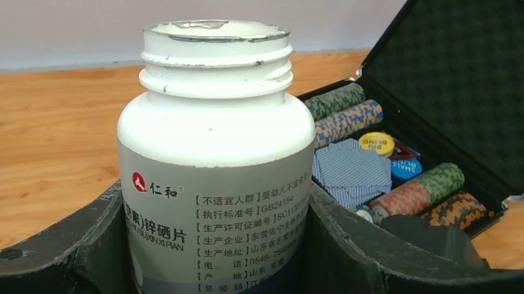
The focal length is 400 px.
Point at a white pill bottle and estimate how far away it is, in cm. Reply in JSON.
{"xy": [216, 128], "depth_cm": 8.5}
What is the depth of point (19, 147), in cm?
57.8
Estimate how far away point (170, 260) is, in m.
0.095
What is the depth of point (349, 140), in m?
0.580
